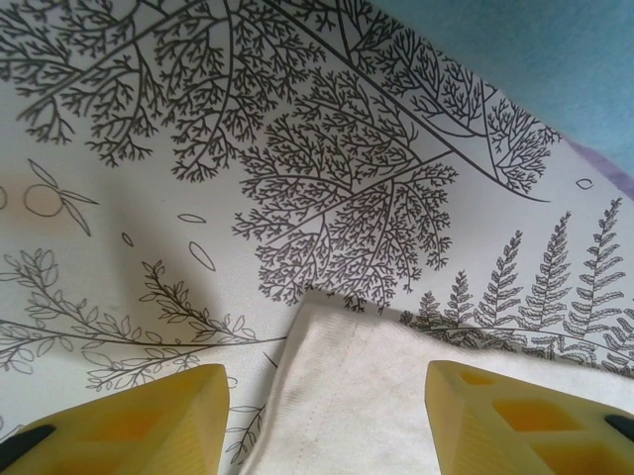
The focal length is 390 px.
(1) Could you estimate how far point (121, 408) is from the camera in cm? Roughly is fine. Use a full sentence.
Solution: Seen from the camera, point (121, 408) lies at a depth of 7 cm.
(2) Could you estimate how far point (290, 143) is from the camera in cm? Roughly is fine. Use a full sentence.
Solution: Seen from the camera, point (290, 143) lies at a depth of 9 cm.
(3) Could you estimate how far point (39, 121) is from the camera in cm? Roughly is fine. Use a full sentence.
Solution: Seen from the camera, point (39, 121) lies at a depth of 7 cm.
(4) Could you estimate how far point (104, 432) is from the camera in cm? Roughly is fine. Use a full sentence.
Solution: Seen from the camera, point (104, 432) lies at a depth of 7 cm.
(5) Could you estimate how far point (106, 258) is from the camera in cm? Roughly is fine. Use a full sentence.
Solution: Seen from the camera, point (106, 258) lies at a depth of 8 cm.
(6) Could you estimate how far point (78, 282) is from the camera in cm? Roughly is fine. Use a full sentence.
Solution: Seen from the camera, point (78, 282) lies at a depth of 8 cm.
